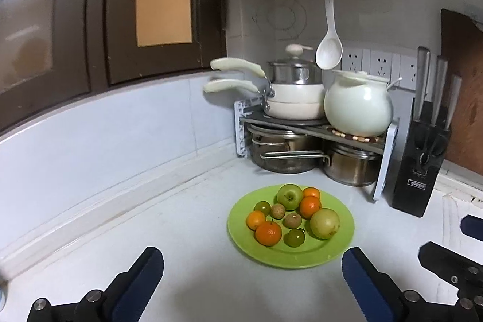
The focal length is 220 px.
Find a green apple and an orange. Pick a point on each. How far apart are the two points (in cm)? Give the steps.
Green apple: at (290, 194), depth ≈ 40.1 cm
Orange: at (268, 233), depth ≈ 32.7 cm
Offset across the image ≈ 7.2 cm
Depth offset = 40.1 - 32.7 = 7.4 cm
Straight-line distance = √(offset across the image² + depth offset²) = √(7.2² + 7.4²) = 10.3 cm
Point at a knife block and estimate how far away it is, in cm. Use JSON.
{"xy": [420, 163], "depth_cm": 34.7}
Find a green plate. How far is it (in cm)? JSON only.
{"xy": [316, 251], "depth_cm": 31.8}
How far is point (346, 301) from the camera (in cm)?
24.9
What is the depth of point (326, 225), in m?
0.33
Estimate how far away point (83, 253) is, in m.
0.31
